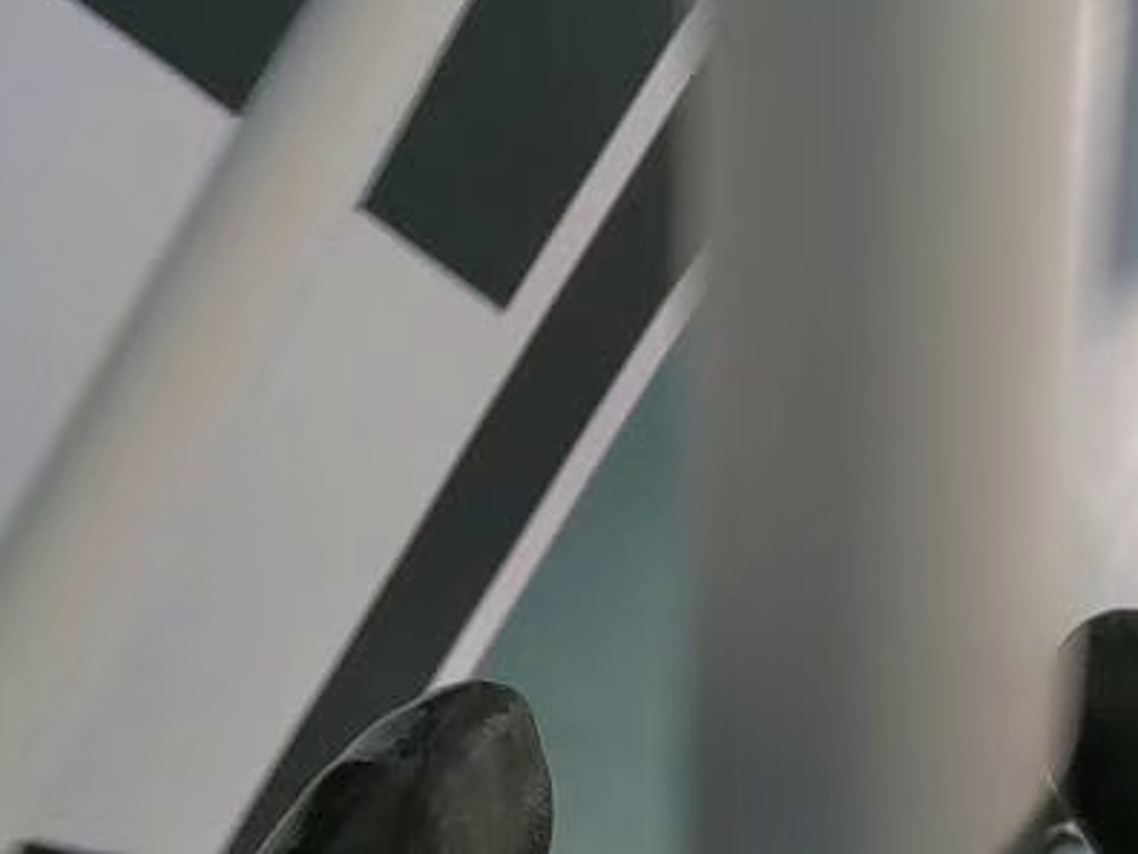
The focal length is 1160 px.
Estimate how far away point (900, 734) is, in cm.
8.4
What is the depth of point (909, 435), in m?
0.082
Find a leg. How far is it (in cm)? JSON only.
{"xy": [889, 582], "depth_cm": 8.2}
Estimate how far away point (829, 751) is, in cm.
8.5
